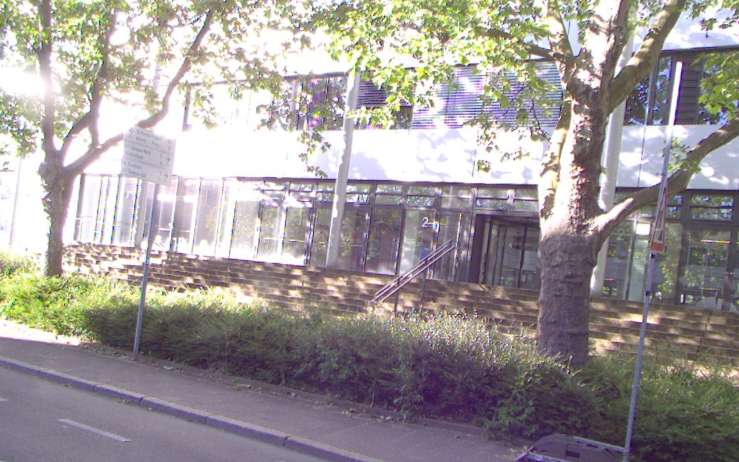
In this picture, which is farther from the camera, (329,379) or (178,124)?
(178,124)

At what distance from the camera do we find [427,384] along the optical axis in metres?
8.76

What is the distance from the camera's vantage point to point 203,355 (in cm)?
1066

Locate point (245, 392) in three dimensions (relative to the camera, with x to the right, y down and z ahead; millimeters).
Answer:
(-1719, 2148, 9596)

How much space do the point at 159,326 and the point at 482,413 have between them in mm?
5695

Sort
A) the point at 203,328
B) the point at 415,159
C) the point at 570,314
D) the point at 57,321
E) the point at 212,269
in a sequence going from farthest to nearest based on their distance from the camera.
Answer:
the point at 415,159
the point at 212,269
the point at 57,321
the point at 203,328
the point at 570,314

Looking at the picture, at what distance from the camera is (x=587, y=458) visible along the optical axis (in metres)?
7.08

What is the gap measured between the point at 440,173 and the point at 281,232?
674 centimetres

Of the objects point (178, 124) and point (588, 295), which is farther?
point (178, 124)

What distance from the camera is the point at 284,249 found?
30119mm

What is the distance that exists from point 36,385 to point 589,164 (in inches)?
294

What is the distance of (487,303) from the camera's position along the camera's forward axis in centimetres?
1678

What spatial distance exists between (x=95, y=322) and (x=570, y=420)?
26.8 feet

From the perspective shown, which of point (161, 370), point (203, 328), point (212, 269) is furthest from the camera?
point (212, 269)

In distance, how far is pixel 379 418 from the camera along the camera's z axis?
8.87 meters

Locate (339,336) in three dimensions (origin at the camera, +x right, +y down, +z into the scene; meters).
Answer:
(-0.42, 1.41, 9.71)

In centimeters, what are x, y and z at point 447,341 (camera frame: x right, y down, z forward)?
(98, 135, 890)

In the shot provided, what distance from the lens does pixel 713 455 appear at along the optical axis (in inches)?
282

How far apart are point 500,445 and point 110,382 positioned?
16.8 feet

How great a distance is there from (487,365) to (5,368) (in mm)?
6760

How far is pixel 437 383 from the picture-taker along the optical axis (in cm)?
882

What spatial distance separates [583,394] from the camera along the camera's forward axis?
25.8ft
